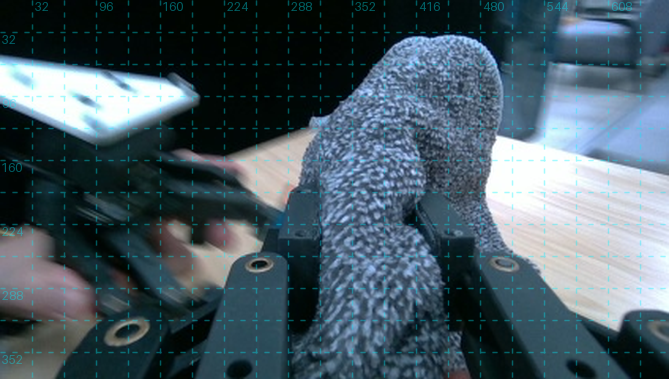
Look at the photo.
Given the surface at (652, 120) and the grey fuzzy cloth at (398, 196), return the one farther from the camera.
My answer is the surface at (652, 120).
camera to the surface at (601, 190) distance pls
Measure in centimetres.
I'd estimate 36.5 cm.
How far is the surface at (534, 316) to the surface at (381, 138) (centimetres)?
5.5 cm
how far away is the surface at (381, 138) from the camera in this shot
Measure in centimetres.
Somewhere near 9.5 cm.
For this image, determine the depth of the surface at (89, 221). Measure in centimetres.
It's roughly 16.2 cm from the lens.
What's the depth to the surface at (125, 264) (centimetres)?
It's 16.2 cm away.
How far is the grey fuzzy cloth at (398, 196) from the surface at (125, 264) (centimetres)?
Close to 14.2 cm.
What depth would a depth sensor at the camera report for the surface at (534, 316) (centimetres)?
5.8 cm from the camera.
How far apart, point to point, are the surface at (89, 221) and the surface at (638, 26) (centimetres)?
Close to 321.0 cm.
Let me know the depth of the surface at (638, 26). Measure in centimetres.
Looks like 227.8 cm.
